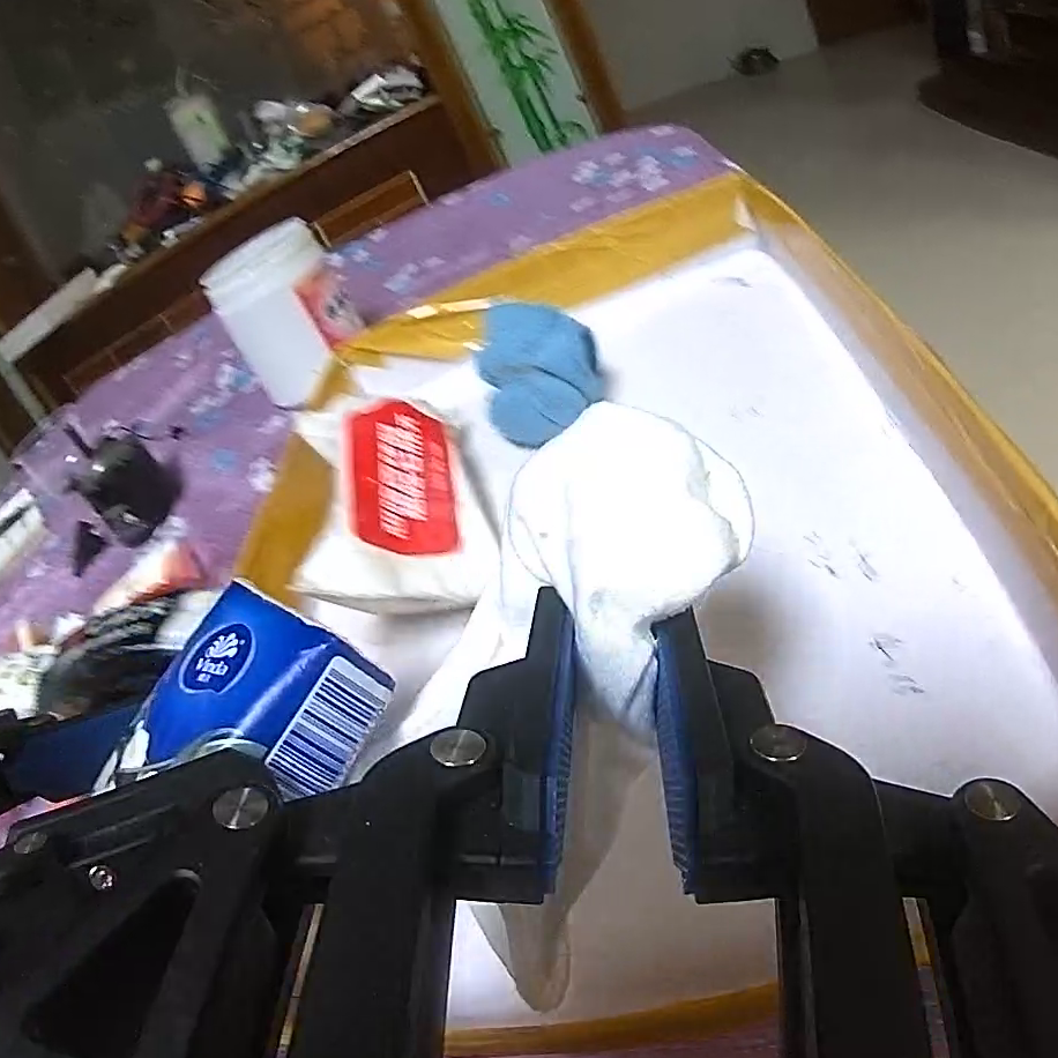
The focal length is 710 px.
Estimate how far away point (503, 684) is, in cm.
9.3
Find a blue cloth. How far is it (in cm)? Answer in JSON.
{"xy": [538, 357], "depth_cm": 27.2}
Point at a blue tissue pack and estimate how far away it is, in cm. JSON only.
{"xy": [269, 686], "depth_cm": 12.4}
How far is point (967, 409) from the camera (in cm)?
15.4
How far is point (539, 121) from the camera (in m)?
1.35
